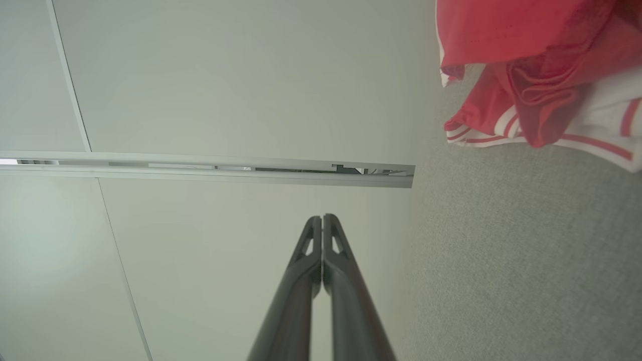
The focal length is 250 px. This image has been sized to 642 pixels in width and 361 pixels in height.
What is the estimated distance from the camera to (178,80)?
0.622 metres

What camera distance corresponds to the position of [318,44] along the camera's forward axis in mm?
597

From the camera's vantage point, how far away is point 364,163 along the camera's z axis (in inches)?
27.00

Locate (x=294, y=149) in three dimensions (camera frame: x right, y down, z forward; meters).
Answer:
(-0.074, -0.144, 0.684)

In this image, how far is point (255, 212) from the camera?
2.432ft

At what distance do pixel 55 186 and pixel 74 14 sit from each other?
0.490m

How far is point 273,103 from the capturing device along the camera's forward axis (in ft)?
2.130

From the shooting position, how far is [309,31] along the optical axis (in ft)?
1.933

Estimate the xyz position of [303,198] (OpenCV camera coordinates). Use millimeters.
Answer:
(-54, -7, 726)

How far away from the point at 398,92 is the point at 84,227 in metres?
1.034

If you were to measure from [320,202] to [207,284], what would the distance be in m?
0.487

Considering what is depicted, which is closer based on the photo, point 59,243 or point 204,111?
point 204,111

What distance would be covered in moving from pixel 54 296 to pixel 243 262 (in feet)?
2.314

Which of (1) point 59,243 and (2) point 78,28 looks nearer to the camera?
(2) point 78,28

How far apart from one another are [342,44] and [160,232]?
0.757 m

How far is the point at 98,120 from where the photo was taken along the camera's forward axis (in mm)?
659

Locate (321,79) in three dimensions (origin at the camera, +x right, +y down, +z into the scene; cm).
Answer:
(0.1, -30.8, 62.4)

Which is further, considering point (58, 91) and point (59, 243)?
point (59, 243)

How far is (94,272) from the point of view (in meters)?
0.826

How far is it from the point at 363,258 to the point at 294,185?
31.8 cm

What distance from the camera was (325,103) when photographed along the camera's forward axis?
25.28 inches
